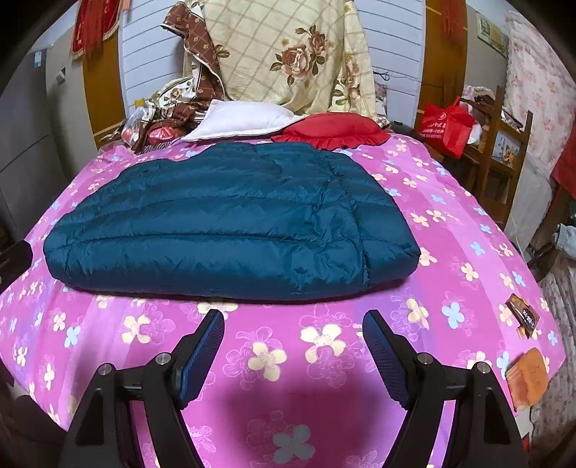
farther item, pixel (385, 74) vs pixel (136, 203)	pixel (385, 74)
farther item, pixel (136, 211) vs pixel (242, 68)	pixel (242, 68)
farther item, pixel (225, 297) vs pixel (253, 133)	pixel (253, 133)
